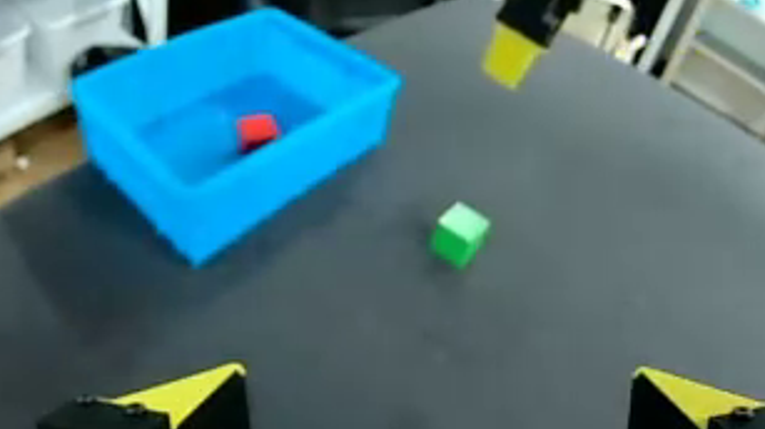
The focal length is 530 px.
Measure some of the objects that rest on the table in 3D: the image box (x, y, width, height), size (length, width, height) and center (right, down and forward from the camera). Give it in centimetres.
1. green cube: [431, 202, 60, 67]; [3.5, 3.1, 2.8]; [5.9, 1.9, 39.8] cm

